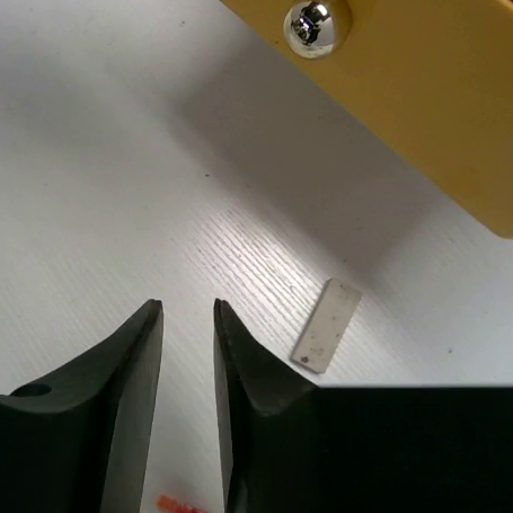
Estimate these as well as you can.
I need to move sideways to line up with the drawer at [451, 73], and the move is 8.5cm right.
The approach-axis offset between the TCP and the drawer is 5.4cm.
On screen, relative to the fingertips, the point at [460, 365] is lower.
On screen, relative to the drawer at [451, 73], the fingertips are lower.
